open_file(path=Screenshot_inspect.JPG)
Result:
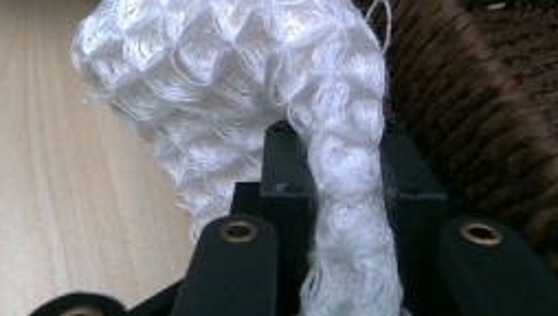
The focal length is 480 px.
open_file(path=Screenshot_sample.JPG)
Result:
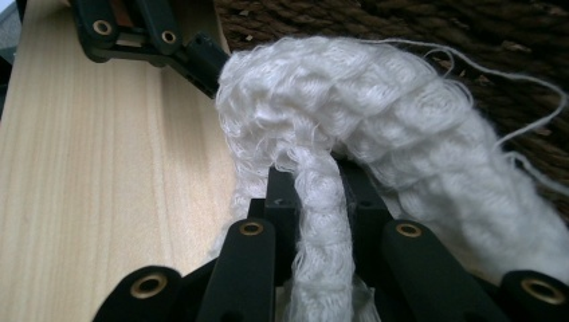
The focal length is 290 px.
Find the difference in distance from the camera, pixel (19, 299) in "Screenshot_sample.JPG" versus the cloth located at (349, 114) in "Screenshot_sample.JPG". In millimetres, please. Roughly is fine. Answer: By about 34 mm.
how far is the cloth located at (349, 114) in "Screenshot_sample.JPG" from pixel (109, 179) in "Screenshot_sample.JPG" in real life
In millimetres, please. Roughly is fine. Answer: It's about 120 mm.
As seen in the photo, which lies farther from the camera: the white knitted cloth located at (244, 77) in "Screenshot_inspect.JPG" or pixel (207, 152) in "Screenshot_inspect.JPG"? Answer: Pixel (207, 152) in "Screenshot_inspect.JPG", I'd say.
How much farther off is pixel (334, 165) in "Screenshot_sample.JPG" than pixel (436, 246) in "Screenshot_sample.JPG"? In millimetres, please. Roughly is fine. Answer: Pixel (334, 165) in "Screenshot_sample.JPG" sits 25 mm further back.
